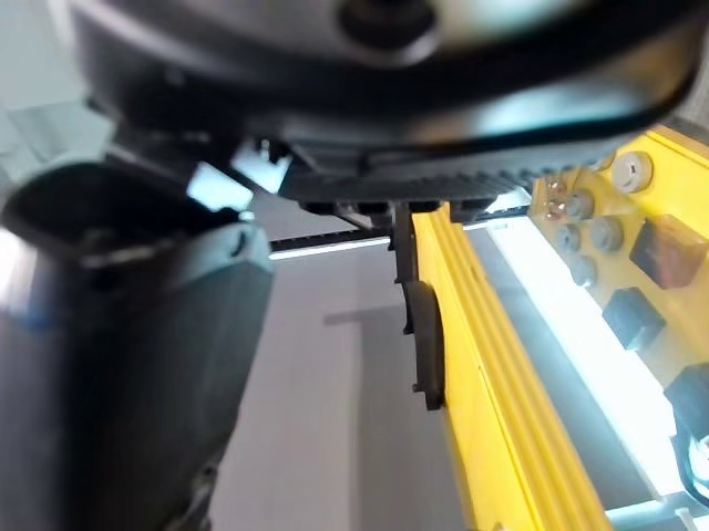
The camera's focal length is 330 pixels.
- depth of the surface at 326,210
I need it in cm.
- ~12.3cm
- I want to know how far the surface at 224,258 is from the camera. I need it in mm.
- ~63mm
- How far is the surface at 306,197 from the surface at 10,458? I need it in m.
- ~0.075m
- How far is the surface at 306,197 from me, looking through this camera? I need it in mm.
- ~93mm
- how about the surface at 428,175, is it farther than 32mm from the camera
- Yes
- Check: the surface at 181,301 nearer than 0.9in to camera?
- No
